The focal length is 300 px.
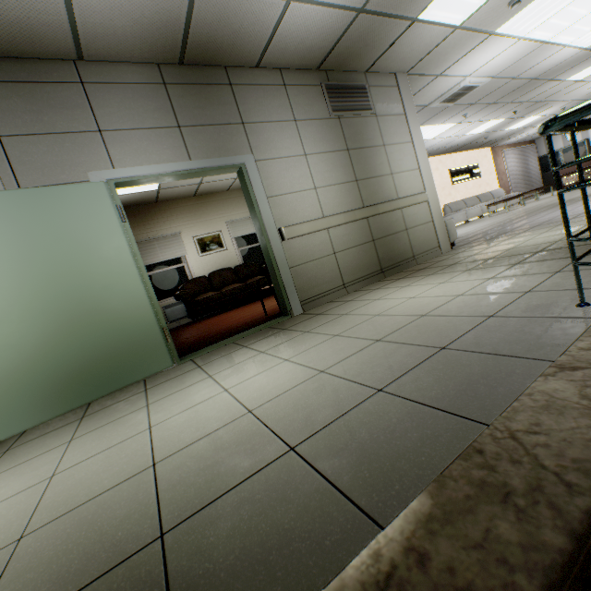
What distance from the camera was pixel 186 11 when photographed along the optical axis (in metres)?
2.84

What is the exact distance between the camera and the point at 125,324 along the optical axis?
2986mm

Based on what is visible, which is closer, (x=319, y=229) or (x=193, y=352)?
(x=193, y=352)

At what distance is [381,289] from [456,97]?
20.3 ft

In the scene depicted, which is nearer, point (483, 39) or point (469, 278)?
point (469, 278)

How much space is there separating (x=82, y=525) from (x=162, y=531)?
41cm

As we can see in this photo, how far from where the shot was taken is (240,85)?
383 cm

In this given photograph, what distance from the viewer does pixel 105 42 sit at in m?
2.89

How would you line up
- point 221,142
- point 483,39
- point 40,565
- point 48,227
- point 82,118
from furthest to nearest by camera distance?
point 483,39 → point 221,142 → point 82,118 → point 48,227 → point 40,565

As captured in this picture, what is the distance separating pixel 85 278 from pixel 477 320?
3328 mm

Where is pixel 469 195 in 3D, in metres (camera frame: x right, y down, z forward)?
(8.58, -4.94, 14.57)

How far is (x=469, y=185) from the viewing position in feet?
47.9

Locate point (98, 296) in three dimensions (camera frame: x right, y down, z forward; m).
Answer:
(-1.92, 0.01, 2.88)

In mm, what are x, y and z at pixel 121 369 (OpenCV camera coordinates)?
(-1730, 739, 2938)

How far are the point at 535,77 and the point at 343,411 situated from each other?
34.3ft

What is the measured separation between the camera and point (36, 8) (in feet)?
7.90

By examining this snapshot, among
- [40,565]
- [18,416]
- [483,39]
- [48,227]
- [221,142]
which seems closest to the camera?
[40,565]

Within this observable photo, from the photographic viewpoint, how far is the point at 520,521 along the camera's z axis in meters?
0.66

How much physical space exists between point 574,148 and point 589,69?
10866mm

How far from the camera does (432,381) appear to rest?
134 centimetres

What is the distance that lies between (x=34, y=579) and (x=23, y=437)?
2.12 meters

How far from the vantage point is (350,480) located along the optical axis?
927 millimetres

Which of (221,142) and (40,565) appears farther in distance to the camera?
(221,142)
